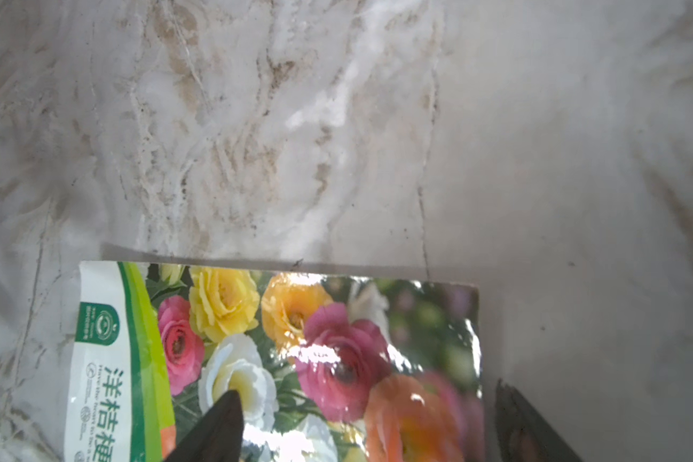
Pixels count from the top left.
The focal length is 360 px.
How far in the gripper's pointing direction does the flat flower seed packet @ 308,357 lie beyond the fingertips in inches? Answer in a sentence.
Answer: Along where the gripper points, the separation between its tips and the flat flower seed packet @ 308,357 is 0.9 inches.
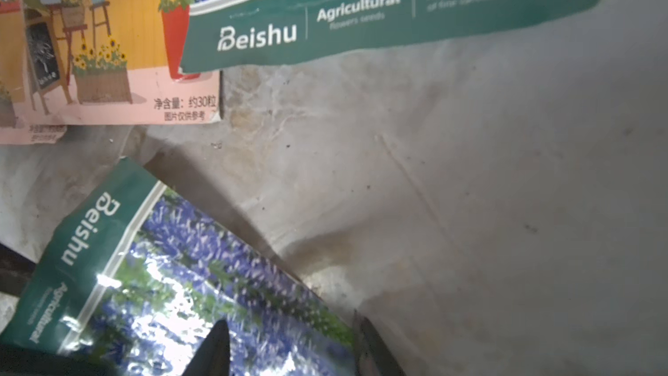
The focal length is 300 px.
How far in the gripper's pointing direction does the loose lavender pkt @ 158,270 lie beyond the fingertips in inches? Answer in a sentence.
Answer: Along where the gripper points, the separation between its tips and the loose lavender pkt @ 158,270 is 0.7 inches.
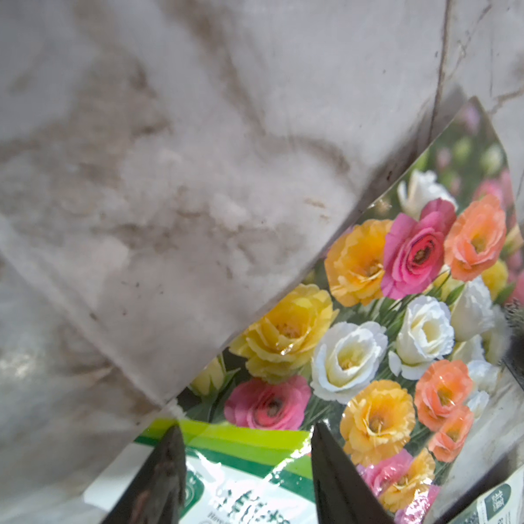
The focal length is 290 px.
How far in the gripper's pointing direction does the multicoloured-flower seed packet @ 378,317 lie beyond the fingertips in inches? Answer in a sentence.
Answer: Along where the gripper points, the separation between its tips and the multicoloured-flower seed packet @ 378,317 is 0.8 inches.
